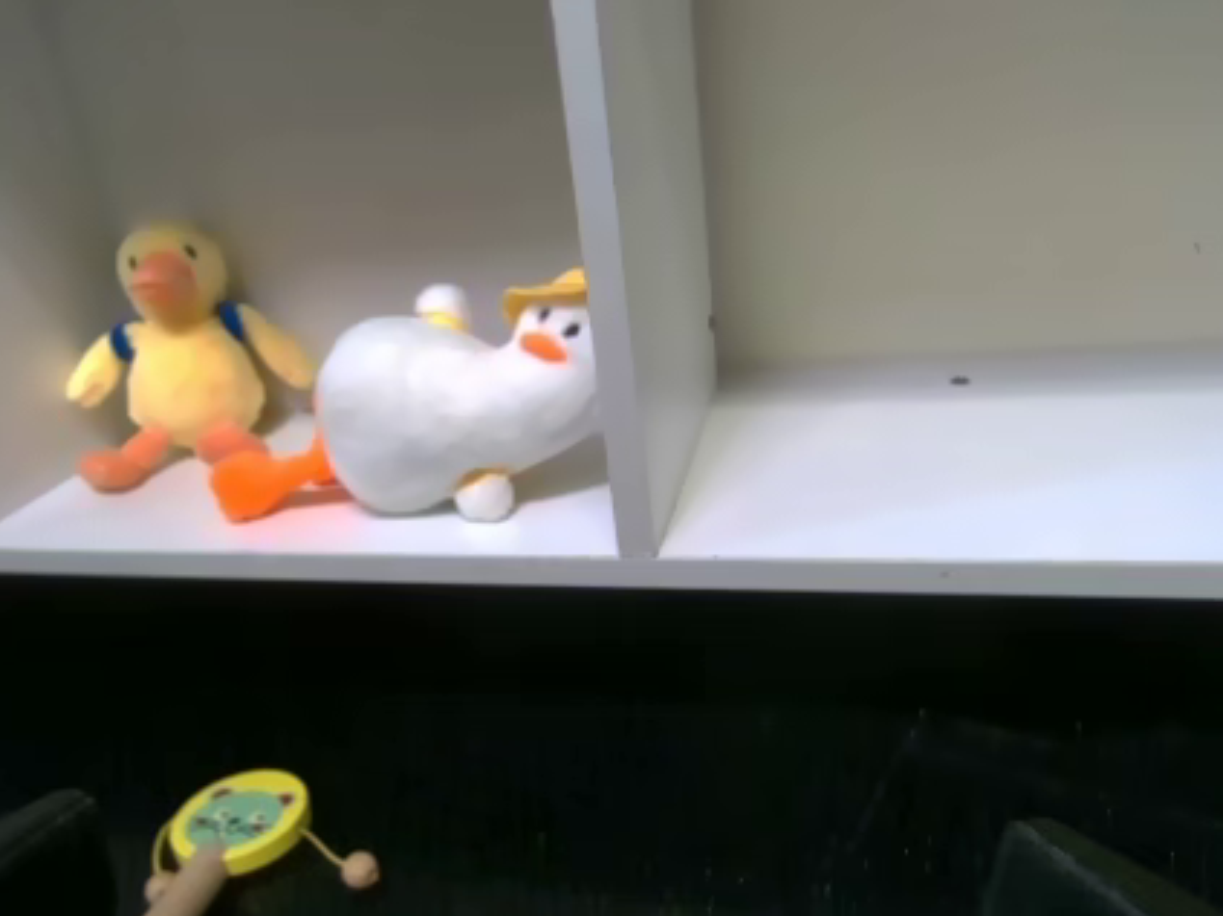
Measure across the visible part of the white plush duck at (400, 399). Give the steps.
Physical size ≈ 7.3 cm
Opposite edges: (390, 320), (415, 509)
Apparent size = √((415 - 390)² + (509 - 320)²) = 191 px
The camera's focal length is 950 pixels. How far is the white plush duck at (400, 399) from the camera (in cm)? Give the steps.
Distance = focal length · physical size / apparent size = 950 · 7.3 / 191 = 36.3 cm
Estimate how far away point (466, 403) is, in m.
0.35
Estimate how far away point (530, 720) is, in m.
0.40
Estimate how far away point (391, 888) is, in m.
0.33
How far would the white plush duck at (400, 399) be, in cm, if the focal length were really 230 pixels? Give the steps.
Distance = focal length · physical size / apparent size = 230 · 7.3 / 191 = 8.8 cm
